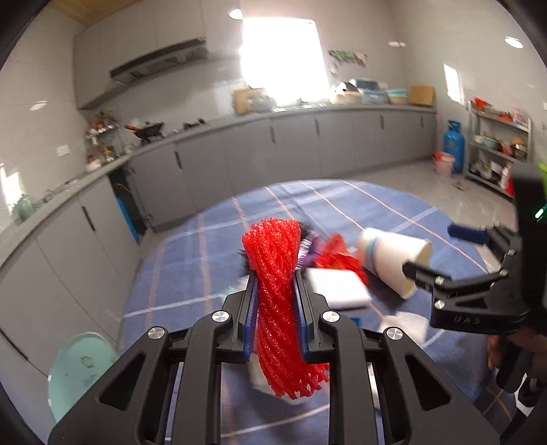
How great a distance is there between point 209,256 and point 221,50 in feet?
6.38

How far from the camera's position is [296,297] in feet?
0.30

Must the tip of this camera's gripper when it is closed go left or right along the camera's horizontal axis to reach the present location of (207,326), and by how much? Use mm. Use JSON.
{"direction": "left", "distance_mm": 24}

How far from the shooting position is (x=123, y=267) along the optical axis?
1.04m

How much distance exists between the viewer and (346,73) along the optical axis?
6.673 feet

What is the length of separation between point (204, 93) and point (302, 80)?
109.6 cm

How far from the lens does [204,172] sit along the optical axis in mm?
1651

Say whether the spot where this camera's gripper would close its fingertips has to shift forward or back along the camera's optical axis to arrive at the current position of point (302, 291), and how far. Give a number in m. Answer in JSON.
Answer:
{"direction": "back", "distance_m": 0.036}

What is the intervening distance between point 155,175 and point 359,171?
199.0 cm

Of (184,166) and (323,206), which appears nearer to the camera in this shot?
(323,206)

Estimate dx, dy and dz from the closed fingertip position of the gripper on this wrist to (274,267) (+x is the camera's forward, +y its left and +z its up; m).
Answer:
(-0.019, 0.000, 0.012)

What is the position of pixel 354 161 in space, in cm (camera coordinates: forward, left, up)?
(201.5, -83.7, 65.5)

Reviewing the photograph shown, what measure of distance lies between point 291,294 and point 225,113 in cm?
225.2

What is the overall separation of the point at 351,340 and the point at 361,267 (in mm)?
213

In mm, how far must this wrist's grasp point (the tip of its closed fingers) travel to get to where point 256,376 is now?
88

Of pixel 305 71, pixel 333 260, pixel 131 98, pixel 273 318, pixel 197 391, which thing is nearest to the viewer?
pixel 197 391

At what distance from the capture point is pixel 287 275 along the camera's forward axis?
0.367 ft

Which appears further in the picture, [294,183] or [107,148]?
[107,148]

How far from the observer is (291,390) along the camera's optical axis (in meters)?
0.09

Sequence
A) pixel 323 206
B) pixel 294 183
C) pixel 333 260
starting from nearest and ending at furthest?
pixel 333 260, pixel 323 206, pixel 294 183

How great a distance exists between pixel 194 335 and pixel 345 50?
3.02m

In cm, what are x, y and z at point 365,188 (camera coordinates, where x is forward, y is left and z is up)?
(45.5, -21.3, 8.6)

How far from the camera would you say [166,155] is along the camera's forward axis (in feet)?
4.87

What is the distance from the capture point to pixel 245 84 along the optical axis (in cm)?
185.5

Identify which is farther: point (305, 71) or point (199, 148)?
point (305, 71)

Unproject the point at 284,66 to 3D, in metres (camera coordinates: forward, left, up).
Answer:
(1.865, -0.120, 1.753)

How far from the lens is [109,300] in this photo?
2.592ft
